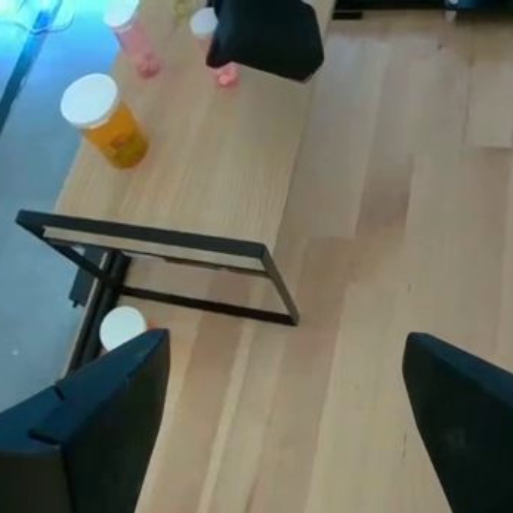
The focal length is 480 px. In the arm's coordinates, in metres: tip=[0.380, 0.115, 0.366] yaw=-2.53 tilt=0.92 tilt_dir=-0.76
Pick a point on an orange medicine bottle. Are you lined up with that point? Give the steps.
Orange medicine bottle: pixel (98, 113)
Where the gripper would land if it went straight down: (360, 503)
Error right in the image ≈ -0.151 m
Error up in the image ≈ 0.244 m
Image right, in the arm's axes = (cos(yaw), sin(yaw)) = (cos(-2.53), sin(-2.53)) = (-0.819, -0.574)
Image up, in the arm's axes = (-sin(yaw), cos(yaw)) = (0.574, -0.819)
Move = error right × image right + error up × image up = -0.151 × (-0.819, -0.574) + 0.244 × (0.574, -0.819) = (0.264, -0.113) m
New position = tip + move = (0.380, 0.115) + (0.264, -0.113) = (0.644, 0.002) m
Length of the move = √(0.264² + (-0.113)²) = 0.287 m
Lined up (within 0.02 m)? 0.287 ≥ 0.02, so no
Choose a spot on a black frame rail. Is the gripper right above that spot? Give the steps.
Black frame rail: pixel (104, 265)
Where the gripper would land if it went straight down: (360, 503)
Error right in the image ≈ -0.244 m
Error up in the image ≈ 0.235 m
Image right, in the arm's axes = (cos(yaw), sin(yaw)) = (cos(-2.53), sin(-2.53)) = (-0.819, -0.574)
Image up, in the arm's axes = (-sin(yaw), cos(yaw)) = (0.574, -0.819)
Move = error right × image right + error up × image up = -0.244 × (-0.819, -0.574) + 0.235 × (0.574, -0.819) = (0.335, -0.052) m
New position = tip + move = (0.380, 0.115) + (0.335, -0.052) = (0.715, 0.063) m
Length of the move = √(0.335² + (-0.052)²) = 0.339 m
Lined up (within 0.02 m)? 0.339 ≥ 0.02, so no
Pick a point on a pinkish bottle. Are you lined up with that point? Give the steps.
Pinkish bottle: pixel (124, 30)
Where the gripper would land if it went straight down: (360, 503)
Error right in the image ≈ -0.139 m
Error up in the image ≈ 0.332 m
Image right, in the arm's axes = (cos(yaw), sin(yaw)) = (cos(-2.53), sin(-2.53)) = (-0.819, -0.574)
Image up, in the arm's axes = (-sin(yaw), cos(yaw)) = (0.574, -0.819)
Move = error right × image right + error up × image up = -0.139 × (-0.819, -0.574) + 0.332 × (0.574, -0.819) = (0.304, -0.192) m
New position = tip + move = (0.380, 0.115) + (0.304, -0.192) = (0.684, -0.077) m
Length of the move = √(0.304² + (-0.192)²) = 0.360 m
Lined up (within 0.02 m)? 0.360 ≥ 0.02, so no
